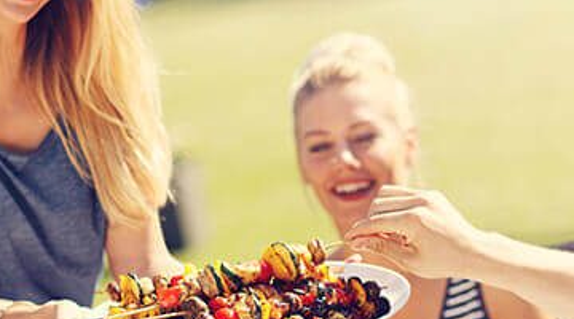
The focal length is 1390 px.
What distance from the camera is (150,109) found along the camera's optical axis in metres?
3.15

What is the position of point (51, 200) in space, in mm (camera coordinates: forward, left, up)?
(2947, 496, -86)

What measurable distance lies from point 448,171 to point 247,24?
8.65 metres

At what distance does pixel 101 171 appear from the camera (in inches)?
117

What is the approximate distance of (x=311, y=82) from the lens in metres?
3.43

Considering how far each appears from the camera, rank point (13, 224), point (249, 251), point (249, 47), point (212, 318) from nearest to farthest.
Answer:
point (212, 318)
point (13, 224)
point (249, 251)
point (249, 47)

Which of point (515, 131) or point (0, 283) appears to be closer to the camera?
point (0, 283)

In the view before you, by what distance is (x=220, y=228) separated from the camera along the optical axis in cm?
1057

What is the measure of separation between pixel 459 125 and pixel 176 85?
4.79 meters

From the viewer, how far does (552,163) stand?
11.2 meters

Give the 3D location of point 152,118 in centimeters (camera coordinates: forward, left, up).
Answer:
(315, 30, 9)

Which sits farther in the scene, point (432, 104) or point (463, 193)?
point (432, 104)

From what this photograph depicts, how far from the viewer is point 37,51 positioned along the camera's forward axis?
309cm

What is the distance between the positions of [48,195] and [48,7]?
0.45 metres

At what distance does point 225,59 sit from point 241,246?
8.39 meters

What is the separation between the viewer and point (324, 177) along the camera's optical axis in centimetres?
333

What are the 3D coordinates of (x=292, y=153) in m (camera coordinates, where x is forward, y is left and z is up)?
(12.65, -0.05, 0.05)

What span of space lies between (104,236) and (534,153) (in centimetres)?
896

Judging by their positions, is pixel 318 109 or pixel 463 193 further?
pixel 463 193

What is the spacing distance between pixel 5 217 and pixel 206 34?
1705cm

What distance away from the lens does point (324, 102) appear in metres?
3.38

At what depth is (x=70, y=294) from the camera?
2998 millimetres

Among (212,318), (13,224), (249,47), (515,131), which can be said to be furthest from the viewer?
(249,47)
